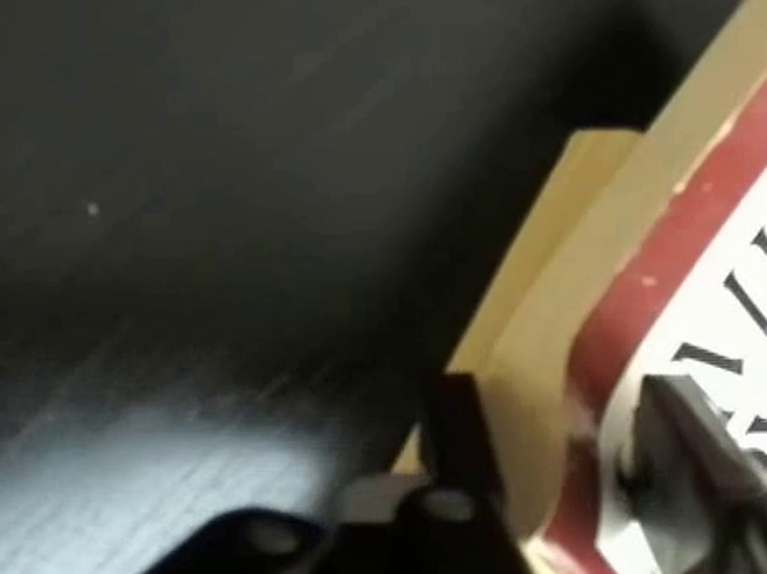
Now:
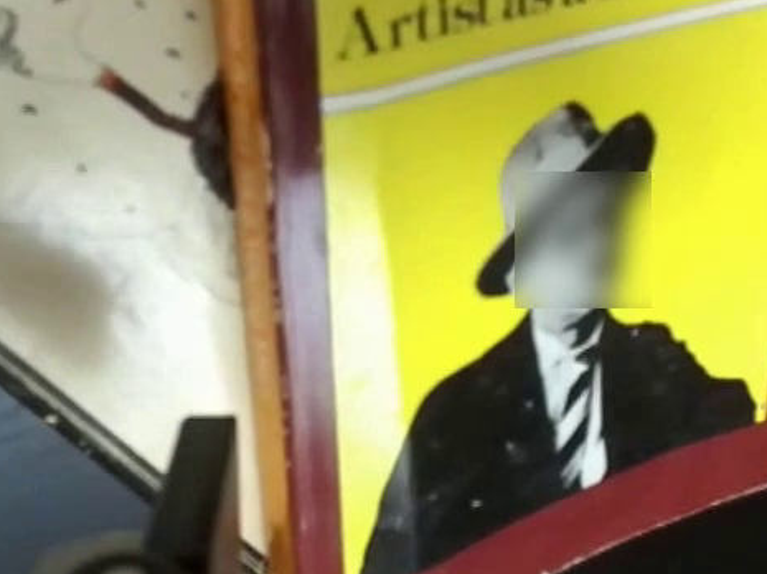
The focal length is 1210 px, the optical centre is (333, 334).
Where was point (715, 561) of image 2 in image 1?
out of view
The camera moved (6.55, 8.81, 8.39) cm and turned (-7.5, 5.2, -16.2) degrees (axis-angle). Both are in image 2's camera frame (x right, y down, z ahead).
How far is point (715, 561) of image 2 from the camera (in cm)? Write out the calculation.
Match in image 1: out of view, so can't triangulate
Depth ≈ 30.5 cm
